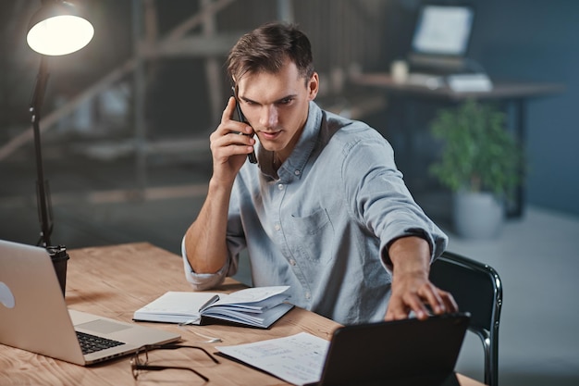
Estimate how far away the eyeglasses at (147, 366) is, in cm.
233.1
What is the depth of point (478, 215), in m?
5.78
